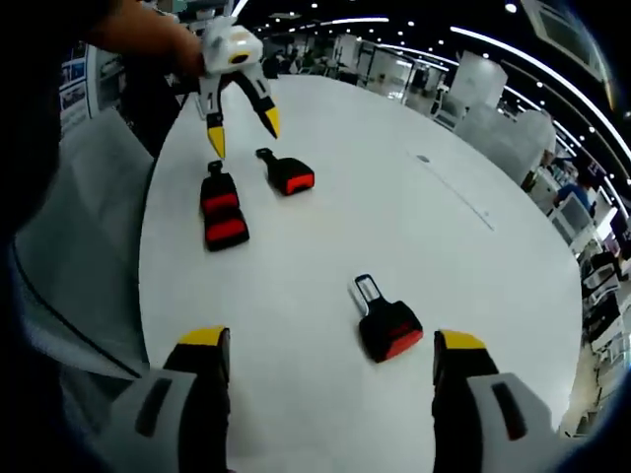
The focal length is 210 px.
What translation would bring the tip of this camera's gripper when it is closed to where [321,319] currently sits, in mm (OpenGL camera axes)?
(-4, -12, -63)

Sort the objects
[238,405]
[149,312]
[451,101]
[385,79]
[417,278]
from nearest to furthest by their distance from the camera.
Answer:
[238,405] → [149,312] → [417,278] → [451,101] → [385,79]

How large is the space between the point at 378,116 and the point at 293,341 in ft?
2.577

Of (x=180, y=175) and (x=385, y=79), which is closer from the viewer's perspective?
(x=180, y=175)

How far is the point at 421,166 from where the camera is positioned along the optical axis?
17.14 inches

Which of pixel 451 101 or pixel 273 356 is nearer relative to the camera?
pixel 273 356

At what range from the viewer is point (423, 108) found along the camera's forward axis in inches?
141.43

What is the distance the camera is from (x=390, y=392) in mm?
147

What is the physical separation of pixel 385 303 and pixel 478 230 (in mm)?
286

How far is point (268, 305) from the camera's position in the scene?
0.624 feet

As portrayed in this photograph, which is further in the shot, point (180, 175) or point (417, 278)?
point (180, 175)

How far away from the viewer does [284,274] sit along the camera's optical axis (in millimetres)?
215

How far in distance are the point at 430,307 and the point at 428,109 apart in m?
5.033

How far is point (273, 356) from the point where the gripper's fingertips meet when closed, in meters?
0.070

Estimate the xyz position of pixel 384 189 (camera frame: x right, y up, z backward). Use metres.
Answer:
(0.106, 0.089, -0.338)

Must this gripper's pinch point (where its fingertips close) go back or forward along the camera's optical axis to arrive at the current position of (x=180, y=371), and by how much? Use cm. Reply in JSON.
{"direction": "back", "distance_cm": 6.5}

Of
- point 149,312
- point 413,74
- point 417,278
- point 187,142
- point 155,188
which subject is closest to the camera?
point 149,312

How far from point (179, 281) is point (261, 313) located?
10.2 cm

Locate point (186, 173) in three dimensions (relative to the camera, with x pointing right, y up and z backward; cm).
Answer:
(-24.5, 12.3, -30.6)

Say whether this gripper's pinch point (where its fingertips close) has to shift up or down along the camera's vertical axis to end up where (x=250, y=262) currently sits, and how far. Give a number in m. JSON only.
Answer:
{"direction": "up", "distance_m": 0.039}

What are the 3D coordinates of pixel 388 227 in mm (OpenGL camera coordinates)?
(93, 21, -282)

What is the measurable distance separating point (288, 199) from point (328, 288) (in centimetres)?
14.4

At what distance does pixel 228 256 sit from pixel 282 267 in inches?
2.51

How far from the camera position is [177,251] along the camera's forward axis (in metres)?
0.210

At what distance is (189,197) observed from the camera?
26.9 centimetres

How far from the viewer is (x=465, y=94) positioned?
2767 millimetres

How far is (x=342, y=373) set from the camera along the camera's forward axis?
0.157 m
